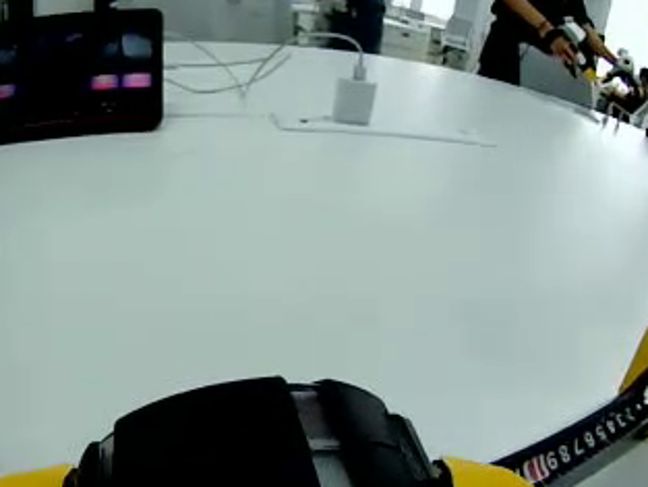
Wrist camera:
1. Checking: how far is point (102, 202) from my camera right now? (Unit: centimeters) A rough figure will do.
28cm or so.
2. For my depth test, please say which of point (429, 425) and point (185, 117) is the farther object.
Point (185, 117).
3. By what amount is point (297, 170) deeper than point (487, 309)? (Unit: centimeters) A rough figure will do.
Something like 11cm.
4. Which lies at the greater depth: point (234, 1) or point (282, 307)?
The farther one is point (234, 1).
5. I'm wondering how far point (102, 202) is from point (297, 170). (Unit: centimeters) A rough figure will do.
My estimate is 16cm.
